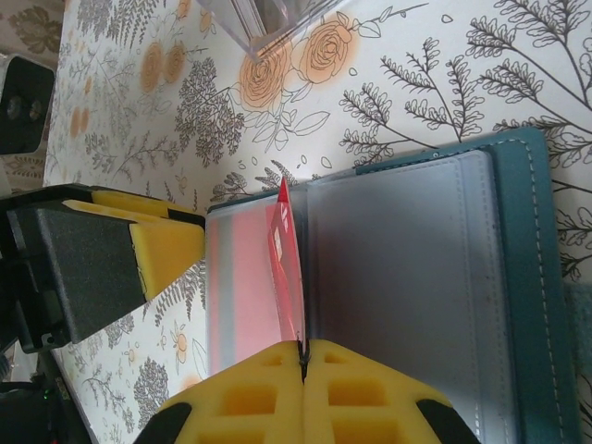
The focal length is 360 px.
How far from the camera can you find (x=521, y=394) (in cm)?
9.1

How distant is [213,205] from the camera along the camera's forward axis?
19.8cm

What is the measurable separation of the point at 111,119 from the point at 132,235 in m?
0.24

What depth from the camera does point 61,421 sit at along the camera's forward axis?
0.36 m

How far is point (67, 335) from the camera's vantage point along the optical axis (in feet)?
0.51

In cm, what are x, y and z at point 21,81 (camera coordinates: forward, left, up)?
(15.4, 11.9, 6.0)

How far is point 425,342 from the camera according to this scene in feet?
0.35

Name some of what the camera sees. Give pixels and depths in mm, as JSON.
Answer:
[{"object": "red credit card", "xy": [289, 268], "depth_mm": 105}]

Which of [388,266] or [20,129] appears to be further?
[20,129]

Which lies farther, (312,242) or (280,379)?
(312,242)

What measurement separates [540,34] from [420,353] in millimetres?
96

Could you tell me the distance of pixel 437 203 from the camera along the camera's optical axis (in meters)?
0.11

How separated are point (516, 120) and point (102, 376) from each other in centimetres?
35.9

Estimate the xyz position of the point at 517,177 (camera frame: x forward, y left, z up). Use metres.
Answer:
(0.094, -0.058, 0.012)

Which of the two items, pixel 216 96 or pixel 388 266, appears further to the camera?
pixel 216 96

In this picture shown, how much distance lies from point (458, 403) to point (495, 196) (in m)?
0.06

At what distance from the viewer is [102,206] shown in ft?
0.54

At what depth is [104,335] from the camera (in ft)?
1.05
